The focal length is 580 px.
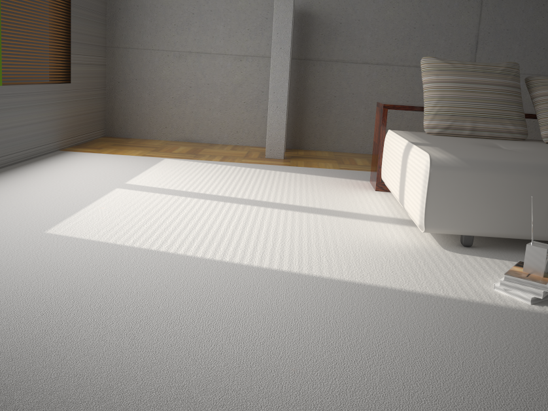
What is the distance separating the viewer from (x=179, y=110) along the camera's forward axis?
23.2ft

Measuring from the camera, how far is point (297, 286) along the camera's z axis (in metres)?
2.52

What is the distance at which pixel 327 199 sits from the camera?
4329 mm

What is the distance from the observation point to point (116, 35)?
6.91 meters

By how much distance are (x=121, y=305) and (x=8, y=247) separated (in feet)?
3.06

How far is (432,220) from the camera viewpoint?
10.4ft

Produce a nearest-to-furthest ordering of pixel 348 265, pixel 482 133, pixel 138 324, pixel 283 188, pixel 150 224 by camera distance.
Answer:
1. pixel 138 324
2. pixel 348 265
3. pixel 150 224
4. pixel 482 133
5. pixel 283 188

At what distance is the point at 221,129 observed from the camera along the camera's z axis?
23.3ft

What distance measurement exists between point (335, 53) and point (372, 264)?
4495 mm

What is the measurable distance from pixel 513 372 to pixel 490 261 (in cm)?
124

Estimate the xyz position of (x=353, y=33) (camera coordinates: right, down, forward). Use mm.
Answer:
(948, -2056, 6773)

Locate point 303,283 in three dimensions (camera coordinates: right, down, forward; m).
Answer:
(0.13, 0.34, 2.56)

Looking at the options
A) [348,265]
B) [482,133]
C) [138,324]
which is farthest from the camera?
[482,133]

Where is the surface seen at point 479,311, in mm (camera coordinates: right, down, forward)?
(836, 432, 2360)

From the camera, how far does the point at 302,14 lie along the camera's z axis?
6752 millimetres

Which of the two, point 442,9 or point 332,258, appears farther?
point 442,9

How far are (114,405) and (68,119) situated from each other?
16.2 feet

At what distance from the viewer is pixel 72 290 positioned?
2342 mm

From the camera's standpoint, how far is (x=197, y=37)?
687 cm

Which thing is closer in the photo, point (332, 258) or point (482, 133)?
point (332, 258)

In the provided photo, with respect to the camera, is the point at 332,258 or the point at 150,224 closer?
the point at 332,258

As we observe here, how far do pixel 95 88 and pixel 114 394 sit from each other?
566 centimetres

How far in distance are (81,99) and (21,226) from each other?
3469 millimetres
